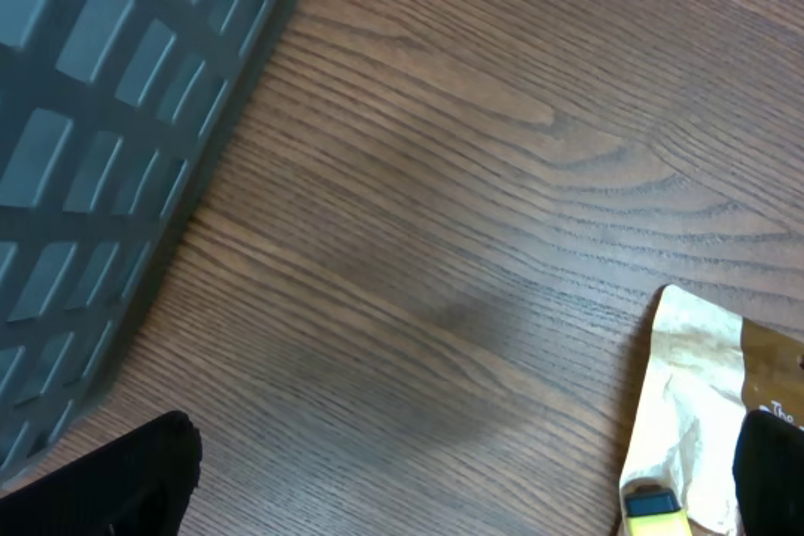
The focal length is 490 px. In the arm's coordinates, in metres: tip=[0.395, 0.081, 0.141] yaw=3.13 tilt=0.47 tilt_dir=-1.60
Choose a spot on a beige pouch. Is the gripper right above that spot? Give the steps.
Beige pouch: pixel (728, 369)
Going straight down, the gripper lands at: (453, 341)
Gap right in the image ≈ 0.129 m
Gap up in the image ≈ -0.012 m
Image right, in the arm's axes = (cos(yaw), sin(yaw)) = (cos(3.13), sin(3.13)) = (-1.000, 0.012)
Image up, in the arm's axes = (-sin(yaw), cos(yaw)) = (-0.012, -1.000)
Move = gap right · image right + gap up · image up = 0.129 · (-1.000, 0.012) + (-0.012) · (-0.012, -1.000) = (-0.129, 0.014) m
New position = tip + move = (0.395, 0.081) + (-0.129, 0.014) = (0.266, 0.095) m
Distance to move = √((-0.129)² + 0.014²) = 0.130 m
Lined up (within 0.02 m)? 0.130 ≥ 0.02, so no
